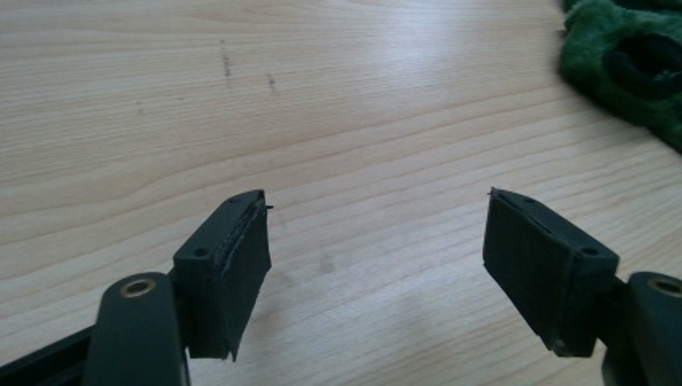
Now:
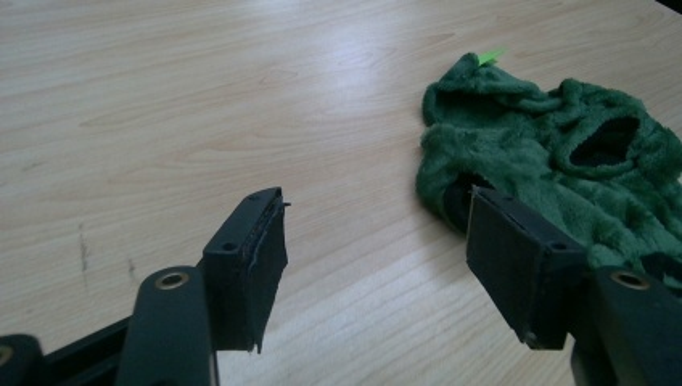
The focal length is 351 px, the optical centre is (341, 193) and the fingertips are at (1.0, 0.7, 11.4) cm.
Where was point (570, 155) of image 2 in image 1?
out of view
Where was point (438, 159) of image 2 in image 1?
[590, 32]
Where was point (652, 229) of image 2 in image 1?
out of view
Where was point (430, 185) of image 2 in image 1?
[580, 53]
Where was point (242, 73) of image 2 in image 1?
out of view
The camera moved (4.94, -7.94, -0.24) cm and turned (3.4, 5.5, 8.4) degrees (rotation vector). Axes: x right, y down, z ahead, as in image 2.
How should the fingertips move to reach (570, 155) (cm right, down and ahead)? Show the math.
Same point in image 1: out of view, so can't triangulate
Estimated depth ≈ 22.5 cm
Right of the camera ≈ 14.9 cm
Down from the camera ≈ -2.5 cm
From the fingertips = (right, down, depth) - fingertips = (14.9, -2.5, 22.5) - (1.0, 0.7, 11.4) = (13.9, -3.2, 11.1) cm
Between the fingers? no
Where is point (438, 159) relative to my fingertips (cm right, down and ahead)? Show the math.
Same point in image 1: (590, 32)
Lens distortion: small
With the camera's turn undone = (590, 32) rotated by (-3.4, -5.5, -8.4) degrees = (515, 35)
Shift in y = 35 - 159 = -124 px
Pixels from centre = 35 - 193 = -158 px
Depth = (focal length × move down - pixels from centre × move ahead) / shift = (351 × (-7.94) - (-158) × (-0.24)) / (-124) = (-2786.94 - 37.92) / (-124) = -2824.86 / (-124) = 22.8 cm
Right of the camera = (x - centre x) × depth / focal length = (438 - 341) × 22.8 / 351 = 6.3 cm
Down from the camera = (y - centre y) × depth / focal length = (159 - 193) × 22.8 / 351 = -2.2 cm
From the fingertips = (right, down, depth) - fingertips = (6.3, -2.2, 22.8) - (1.0, 0.7, 11.4) = (5.3, -2.9, 11.4) cm
Between the fingers? no
